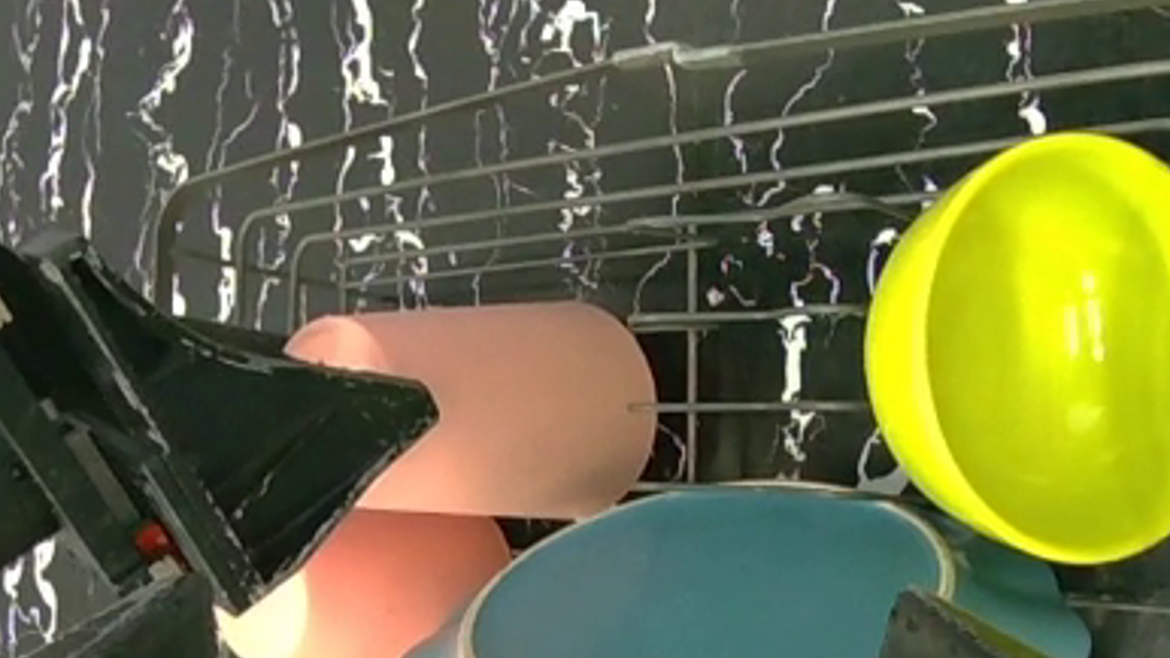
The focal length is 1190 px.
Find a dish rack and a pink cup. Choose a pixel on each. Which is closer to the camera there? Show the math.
Dish rack: at (722, 195), depth ≈ 46.6 cm
Pink cup: at (541, 386), depth ≈ 40.9 cm
Depths: 40.9 < 46.6
Answer: pink cup
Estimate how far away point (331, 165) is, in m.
0.61
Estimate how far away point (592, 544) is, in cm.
38.7
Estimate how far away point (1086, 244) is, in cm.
33.3
